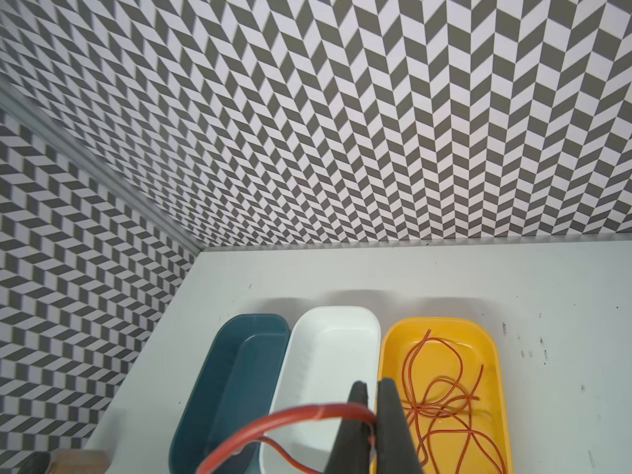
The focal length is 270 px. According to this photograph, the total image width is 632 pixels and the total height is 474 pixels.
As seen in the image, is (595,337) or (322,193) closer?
(595,337)

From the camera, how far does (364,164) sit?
0.457 meters

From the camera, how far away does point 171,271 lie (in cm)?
83.8

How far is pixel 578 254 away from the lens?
1.272 feet

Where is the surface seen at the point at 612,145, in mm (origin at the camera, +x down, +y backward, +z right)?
(-118, -299, 400)

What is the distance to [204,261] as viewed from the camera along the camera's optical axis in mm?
834

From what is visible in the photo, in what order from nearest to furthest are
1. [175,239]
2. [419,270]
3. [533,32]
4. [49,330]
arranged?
[533,32]
[419,270]
[49,330]
[175,239]

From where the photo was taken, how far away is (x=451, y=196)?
0.446m

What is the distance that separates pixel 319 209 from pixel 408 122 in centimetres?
26.5

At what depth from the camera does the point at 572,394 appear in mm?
294

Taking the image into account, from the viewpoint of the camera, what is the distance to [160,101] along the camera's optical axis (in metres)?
0.508

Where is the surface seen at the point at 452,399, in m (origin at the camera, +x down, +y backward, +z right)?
(0.224, -0.352, 0.200)

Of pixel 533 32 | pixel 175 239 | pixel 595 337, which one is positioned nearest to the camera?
pixel 533 32

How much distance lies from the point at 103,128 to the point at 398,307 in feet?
2.231

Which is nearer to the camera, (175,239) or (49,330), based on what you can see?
(49,330)

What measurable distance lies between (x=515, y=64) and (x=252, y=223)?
0.601 meters

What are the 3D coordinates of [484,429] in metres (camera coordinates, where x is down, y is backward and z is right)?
(0.245, -0.319, 0.228)

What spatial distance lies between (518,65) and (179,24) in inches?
17.26

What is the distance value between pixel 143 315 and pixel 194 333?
191 millimetres

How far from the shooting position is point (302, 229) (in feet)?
2.160

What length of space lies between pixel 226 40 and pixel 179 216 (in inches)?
20.01

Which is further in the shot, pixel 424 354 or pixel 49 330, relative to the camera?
pixel 49 330

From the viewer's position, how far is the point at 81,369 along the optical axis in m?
0.662
